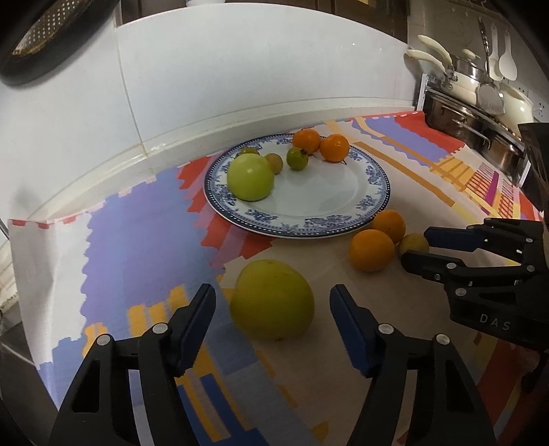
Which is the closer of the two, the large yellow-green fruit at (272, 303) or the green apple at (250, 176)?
the large yellow-green fruit
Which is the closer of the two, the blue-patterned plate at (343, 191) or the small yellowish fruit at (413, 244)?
the small yellowish fruit
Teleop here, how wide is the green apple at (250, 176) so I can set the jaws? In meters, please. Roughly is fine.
0.05 m
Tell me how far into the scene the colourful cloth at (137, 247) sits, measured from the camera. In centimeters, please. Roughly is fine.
19 cm
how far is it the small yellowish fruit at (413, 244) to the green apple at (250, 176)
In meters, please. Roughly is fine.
0.16 m
